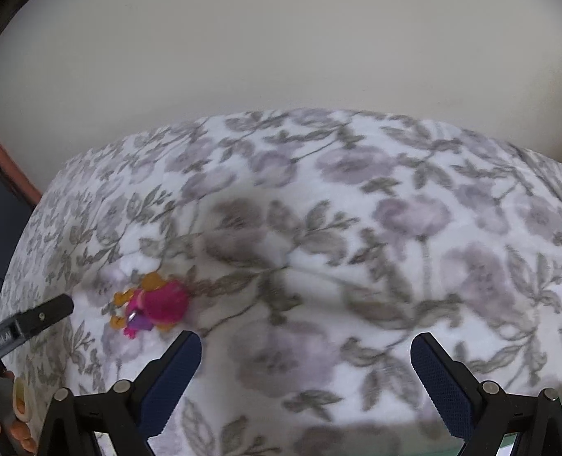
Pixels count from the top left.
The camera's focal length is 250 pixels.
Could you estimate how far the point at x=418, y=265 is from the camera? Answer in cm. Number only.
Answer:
16.8
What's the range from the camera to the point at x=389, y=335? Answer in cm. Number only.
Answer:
14.7
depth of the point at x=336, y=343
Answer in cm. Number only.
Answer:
15.3
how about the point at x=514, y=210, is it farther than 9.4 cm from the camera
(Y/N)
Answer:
Y
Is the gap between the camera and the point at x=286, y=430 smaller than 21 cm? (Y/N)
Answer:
Y
